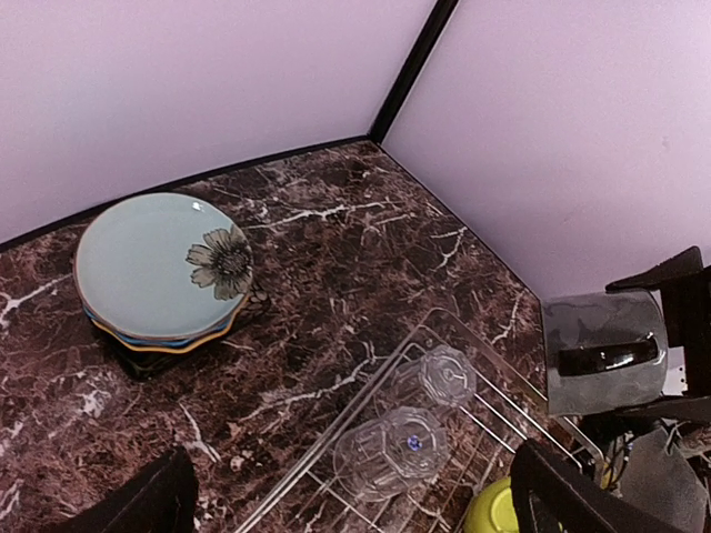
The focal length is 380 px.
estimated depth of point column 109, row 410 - 314 millimeters
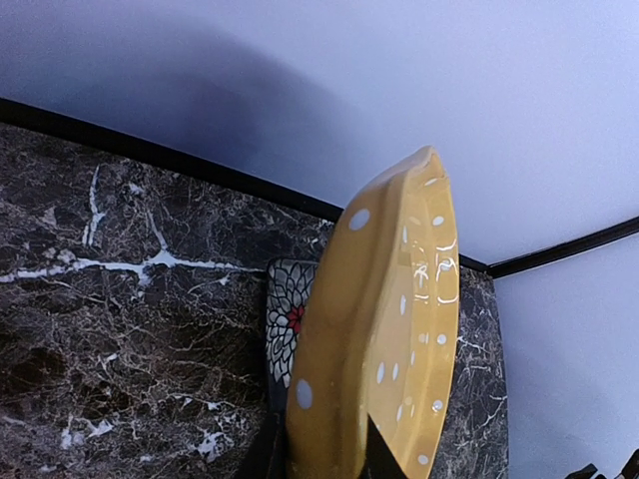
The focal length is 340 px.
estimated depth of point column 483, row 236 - 599 millimeters
